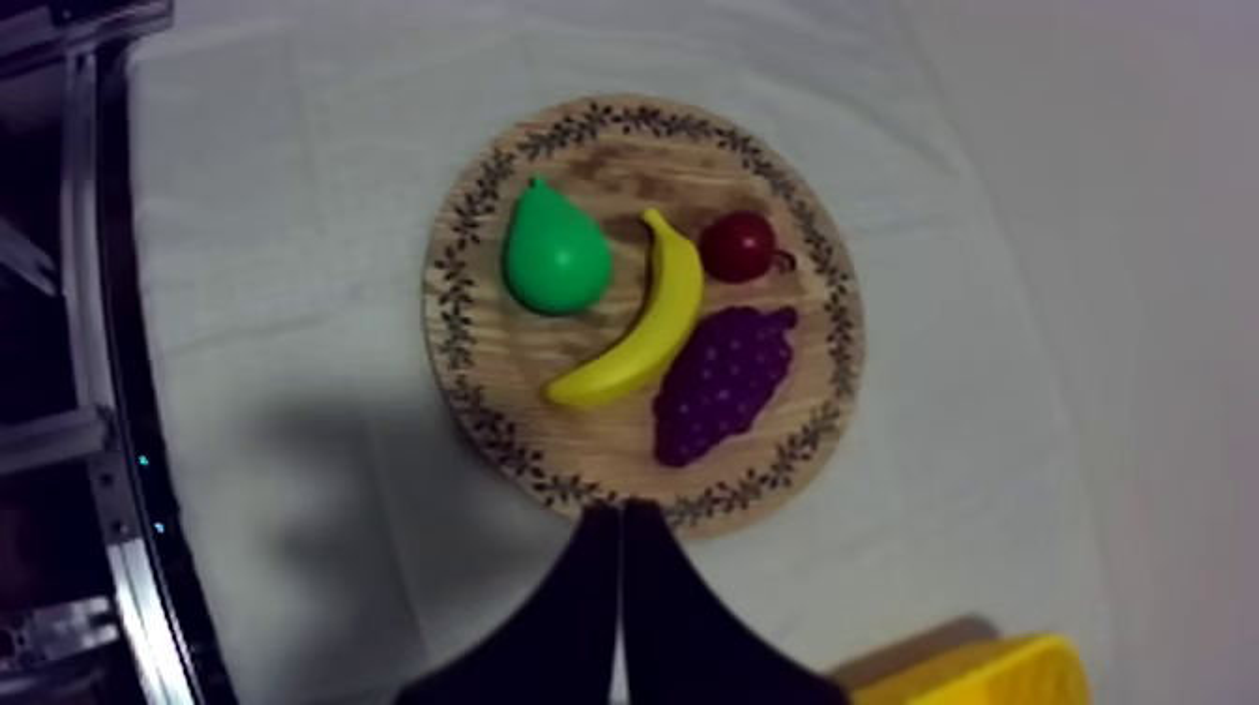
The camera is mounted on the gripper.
<question>pos of the green pear relative to cam, x right, y down, z forward, in inches</question>
<answer>(-2.1, -2.3, 16.3)</answer>
